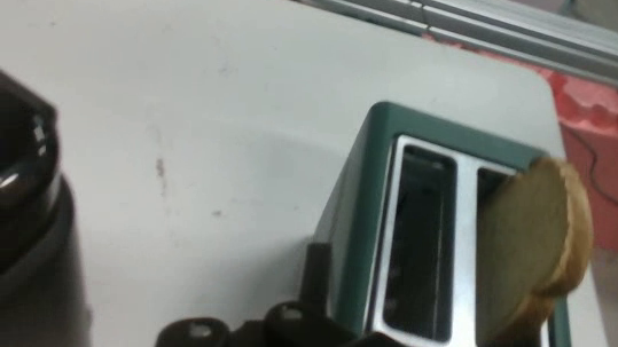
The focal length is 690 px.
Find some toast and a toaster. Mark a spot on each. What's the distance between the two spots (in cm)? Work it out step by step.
Toast: at (536, 247), depth ≈ 36.2 cm
Toaster: at (357, 218), depth ≈ 37.6 cm
Offset across the image ≈ 9.4 cm
Depth offset = 37.6 - 36.2 = 1.4 cm
Distance = √(offset across the image² + depth offset²) = √(9.4² + 1.4²) = 9.5 cm
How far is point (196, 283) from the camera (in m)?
0.489
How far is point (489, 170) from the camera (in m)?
0.425
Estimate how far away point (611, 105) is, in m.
1.191
